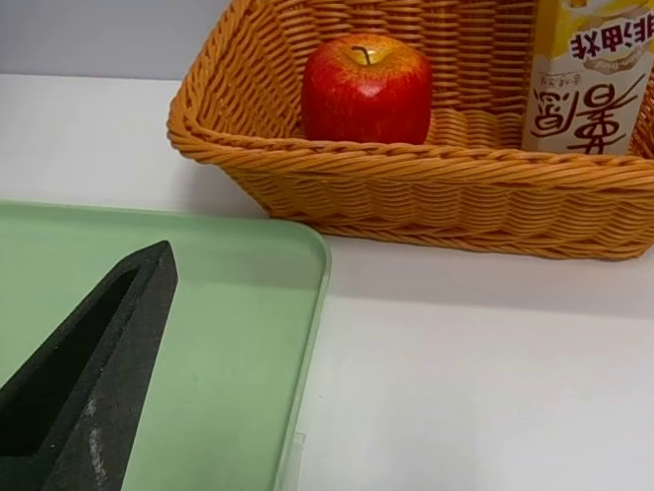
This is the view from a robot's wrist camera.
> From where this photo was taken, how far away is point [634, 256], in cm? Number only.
36.0
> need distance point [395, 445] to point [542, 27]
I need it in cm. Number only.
22.1
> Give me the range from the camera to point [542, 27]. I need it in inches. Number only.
12.9
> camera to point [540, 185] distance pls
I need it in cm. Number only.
29.6
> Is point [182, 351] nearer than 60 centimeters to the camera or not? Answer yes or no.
Yes
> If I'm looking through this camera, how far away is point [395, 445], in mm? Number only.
295
